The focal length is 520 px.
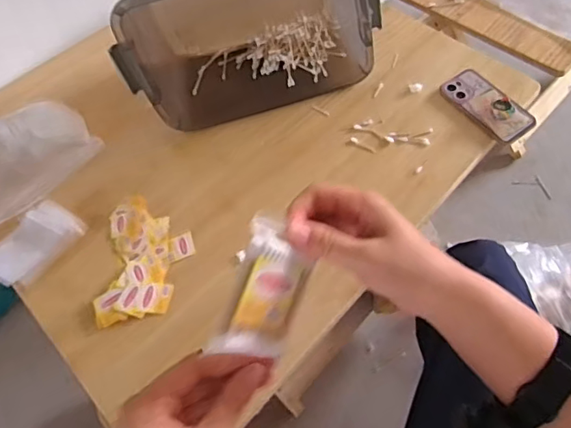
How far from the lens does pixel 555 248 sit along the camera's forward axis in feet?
3.342

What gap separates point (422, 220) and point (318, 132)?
0.771 ft

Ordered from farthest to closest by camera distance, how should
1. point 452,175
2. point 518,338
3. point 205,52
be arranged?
point 205,52
point 452,175
point 518,338

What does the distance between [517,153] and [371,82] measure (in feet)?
2.237

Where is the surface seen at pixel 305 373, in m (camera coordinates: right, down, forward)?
(0.051, 0.314, 1.140)

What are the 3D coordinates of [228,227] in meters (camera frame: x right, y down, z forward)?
(-0.077, 0.015, 0.812)

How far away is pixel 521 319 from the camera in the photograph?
0.352 m

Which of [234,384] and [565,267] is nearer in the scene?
[234,384]

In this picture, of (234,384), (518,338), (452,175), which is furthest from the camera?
(452,175)

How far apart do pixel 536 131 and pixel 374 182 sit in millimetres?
829

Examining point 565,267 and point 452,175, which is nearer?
point 452,175

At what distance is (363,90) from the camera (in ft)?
2.889

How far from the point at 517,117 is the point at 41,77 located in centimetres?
91.0

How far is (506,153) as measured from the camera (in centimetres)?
137.4

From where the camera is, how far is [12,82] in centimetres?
109.8

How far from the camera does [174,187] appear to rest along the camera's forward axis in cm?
86.5

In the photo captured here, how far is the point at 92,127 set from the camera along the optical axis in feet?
3.192

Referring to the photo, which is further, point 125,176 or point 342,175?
point 125,176

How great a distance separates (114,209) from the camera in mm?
867

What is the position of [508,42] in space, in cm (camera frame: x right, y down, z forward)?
(42.4, -32.6, 89.9)

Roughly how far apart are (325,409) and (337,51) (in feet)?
2.367

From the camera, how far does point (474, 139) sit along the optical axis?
2.602 ft

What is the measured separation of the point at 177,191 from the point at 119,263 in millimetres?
127
